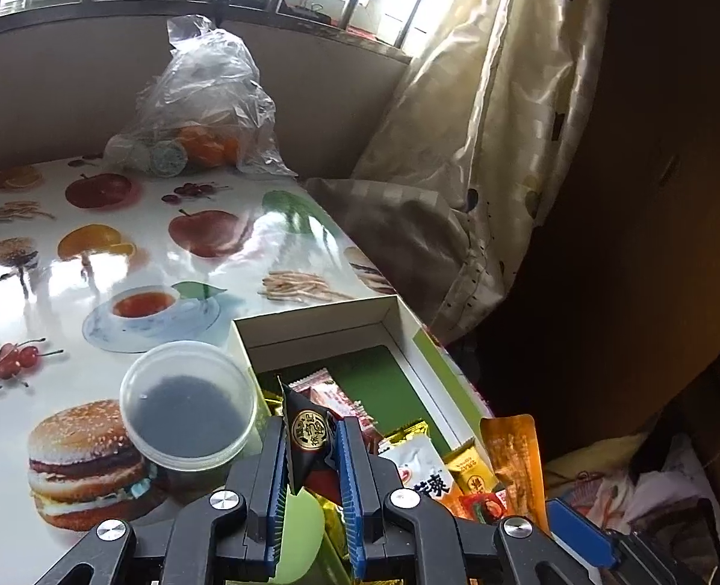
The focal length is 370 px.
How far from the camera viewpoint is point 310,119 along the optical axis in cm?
61.2

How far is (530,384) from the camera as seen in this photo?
34.88 inches

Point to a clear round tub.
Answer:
(186, 403)

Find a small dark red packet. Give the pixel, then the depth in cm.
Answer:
(309,439), 11.0 cm

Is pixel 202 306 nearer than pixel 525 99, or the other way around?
pixel 202 306

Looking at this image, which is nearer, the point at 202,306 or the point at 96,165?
the point at 202,306

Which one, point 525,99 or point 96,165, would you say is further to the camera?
point 525,99

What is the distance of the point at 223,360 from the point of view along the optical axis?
18.0 cm

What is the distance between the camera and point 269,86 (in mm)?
526

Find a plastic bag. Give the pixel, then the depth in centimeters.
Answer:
(204, 105), 35.3 centimeters

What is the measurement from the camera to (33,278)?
22.1 centimetres

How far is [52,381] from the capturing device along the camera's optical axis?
17.6 centimetres

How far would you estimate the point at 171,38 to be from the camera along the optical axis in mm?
307

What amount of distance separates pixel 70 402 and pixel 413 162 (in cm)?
68.5

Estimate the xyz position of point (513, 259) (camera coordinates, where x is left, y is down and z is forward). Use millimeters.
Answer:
(-288, -67, 651)

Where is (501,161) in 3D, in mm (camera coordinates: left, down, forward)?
(-247, -228, 582)

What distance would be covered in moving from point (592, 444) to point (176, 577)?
3.375 feet

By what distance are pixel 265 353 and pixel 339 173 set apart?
54.9 centimetres

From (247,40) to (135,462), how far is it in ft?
1.84

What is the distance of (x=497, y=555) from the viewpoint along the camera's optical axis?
5.9 cm
